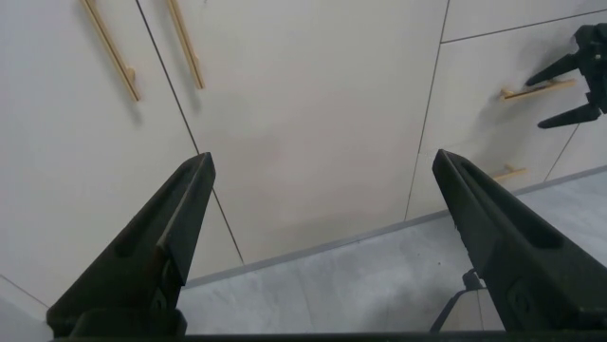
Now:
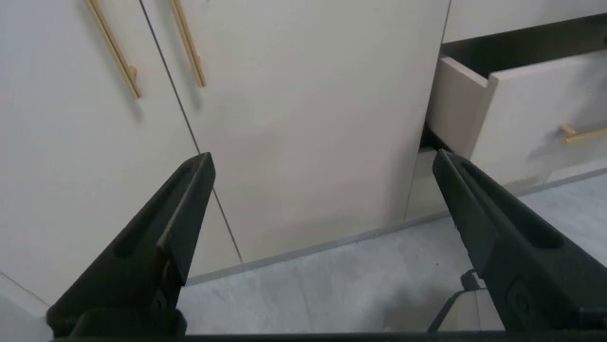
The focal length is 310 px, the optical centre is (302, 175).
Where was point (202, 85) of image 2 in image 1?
[201, 87]
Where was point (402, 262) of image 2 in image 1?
[404, 262]
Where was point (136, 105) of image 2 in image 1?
[134, 108]
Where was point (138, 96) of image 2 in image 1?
[137, 99]
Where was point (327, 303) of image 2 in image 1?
[329, 303]
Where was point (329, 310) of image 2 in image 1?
[331, 310]
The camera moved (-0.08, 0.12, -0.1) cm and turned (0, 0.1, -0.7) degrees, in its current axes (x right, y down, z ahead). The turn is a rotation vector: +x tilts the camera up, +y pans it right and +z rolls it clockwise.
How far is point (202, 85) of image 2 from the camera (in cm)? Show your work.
Same point in image 1: (201, 87)
Lens distortion: small
Corrected for the turn = (201, 87) rotated by (0, -0.1, 0.7) degrees = (201, 86)
Shift in x = 201 - 202 = -1 px, too small to triangulate
Depth: about 34.9 cm
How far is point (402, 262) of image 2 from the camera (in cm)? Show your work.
Same point in image 1: (404, 262)
Lens distortion: small
Corrected for the turn = (404, 262) rotated by (0, -0.1, 0.7) degrees = (402, 263)
Shift in y = 263 - 262 = 1 px, too small to triangulate
Depth: about 79.8 cm
